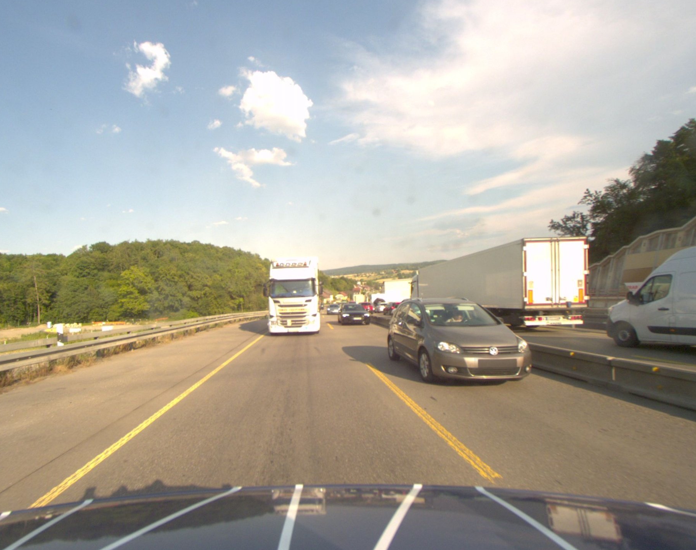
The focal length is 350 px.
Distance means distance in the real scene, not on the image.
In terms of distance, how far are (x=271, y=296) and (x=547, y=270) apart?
38.4ft

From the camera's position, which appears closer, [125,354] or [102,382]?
[102,382]

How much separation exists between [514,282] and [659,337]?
631cm

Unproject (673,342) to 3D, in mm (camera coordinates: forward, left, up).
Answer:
(9897, -7956, -1743)

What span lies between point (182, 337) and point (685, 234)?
216 ft

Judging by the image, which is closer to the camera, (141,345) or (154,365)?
(154,365)

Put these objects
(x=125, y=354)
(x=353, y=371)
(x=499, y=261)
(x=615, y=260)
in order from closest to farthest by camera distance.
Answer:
(x=353, y=371)
(x=125, y=354)
(x=499, y=261)
(x=615, y=260)

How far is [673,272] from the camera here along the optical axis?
1014 centimetres

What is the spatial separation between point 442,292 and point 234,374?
718 inches

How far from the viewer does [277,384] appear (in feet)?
23.0

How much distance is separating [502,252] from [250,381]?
1366 cm

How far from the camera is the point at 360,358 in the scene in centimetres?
1019

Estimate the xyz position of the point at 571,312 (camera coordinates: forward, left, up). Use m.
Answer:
(15.54, -8.81, -1.59)

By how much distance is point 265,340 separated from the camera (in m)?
15.5

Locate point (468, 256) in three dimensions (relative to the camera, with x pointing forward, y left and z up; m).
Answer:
(20.50, -6.32, 0.92)

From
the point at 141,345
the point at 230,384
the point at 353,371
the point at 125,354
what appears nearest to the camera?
the point at 230,384

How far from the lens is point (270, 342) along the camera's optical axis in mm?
14680

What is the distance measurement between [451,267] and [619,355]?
12568 millimetres

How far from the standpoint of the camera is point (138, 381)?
7.21 meters

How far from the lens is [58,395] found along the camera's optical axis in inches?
238

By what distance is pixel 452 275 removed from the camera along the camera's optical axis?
73.9ft

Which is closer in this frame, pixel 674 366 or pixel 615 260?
pixel 674 366

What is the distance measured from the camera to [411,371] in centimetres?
739
